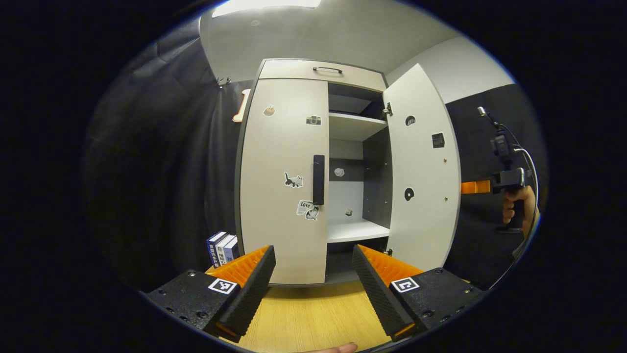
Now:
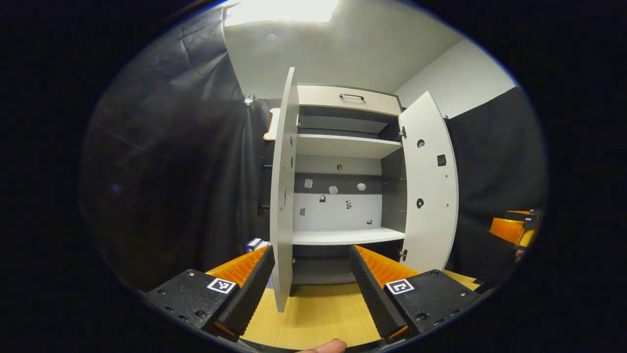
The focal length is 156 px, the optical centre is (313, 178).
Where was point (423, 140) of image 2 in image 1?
[414, 117]
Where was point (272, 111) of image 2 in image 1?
[244, 92]
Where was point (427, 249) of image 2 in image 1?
[419, 247]
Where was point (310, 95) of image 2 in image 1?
[279, 69]
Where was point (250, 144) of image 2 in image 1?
[219, 128]
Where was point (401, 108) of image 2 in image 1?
[387, 84]
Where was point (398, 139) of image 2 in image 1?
[383, 117]
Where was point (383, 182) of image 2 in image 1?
[365, 167]
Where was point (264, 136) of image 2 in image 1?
[234, 118]
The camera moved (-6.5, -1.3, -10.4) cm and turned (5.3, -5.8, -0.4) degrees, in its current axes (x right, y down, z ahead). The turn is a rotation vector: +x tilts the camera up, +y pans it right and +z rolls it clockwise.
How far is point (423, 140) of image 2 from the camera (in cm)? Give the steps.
Match in image 1: (414, 117)
Lens distortion: too large to triangulate
Estimated depth ≈ 43.7 cm
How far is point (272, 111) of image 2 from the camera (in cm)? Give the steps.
Match in image 1: (244, 92)
Lens distortion: too large to triangulate
Estimated depth ≈ 104.9 cm
